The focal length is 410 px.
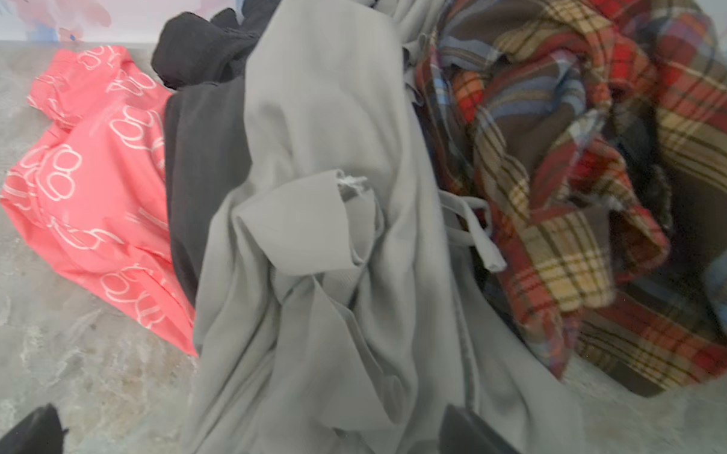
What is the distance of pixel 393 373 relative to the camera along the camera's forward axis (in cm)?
18.6

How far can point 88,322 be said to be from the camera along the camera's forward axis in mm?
276

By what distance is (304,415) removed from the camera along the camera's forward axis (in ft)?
0.651

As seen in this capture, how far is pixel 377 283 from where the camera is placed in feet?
0.630

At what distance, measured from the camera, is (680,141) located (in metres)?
0.262

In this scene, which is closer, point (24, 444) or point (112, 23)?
point (24, 444)

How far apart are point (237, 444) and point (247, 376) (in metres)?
0.036

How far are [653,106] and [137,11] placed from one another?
1.612 feet

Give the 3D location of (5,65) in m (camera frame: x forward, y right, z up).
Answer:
(0.401, -0.445, 0.191)

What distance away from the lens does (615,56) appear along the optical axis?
26.6 cm

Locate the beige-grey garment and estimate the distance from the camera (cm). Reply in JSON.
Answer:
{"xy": [329, 226], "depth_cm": 17.0}

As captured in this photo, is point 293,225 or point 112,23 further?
point 112,23

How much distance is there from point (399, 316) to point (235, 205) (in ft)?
0.306

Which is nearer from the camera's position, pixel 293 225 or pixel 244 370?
pixel 293 225

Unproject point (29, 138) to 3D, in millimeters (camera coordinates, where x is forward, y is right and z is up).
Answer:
(352, -354, 87)

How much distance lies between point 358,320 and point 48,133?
10.94 inches

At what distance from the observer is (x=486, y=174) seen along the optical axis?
22.9 centimetres

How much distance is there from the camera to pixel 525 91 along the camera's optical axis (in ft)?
0.807

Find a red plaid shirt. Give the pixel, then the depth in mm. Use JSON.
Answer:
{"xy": [609, 163], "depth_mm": 265}
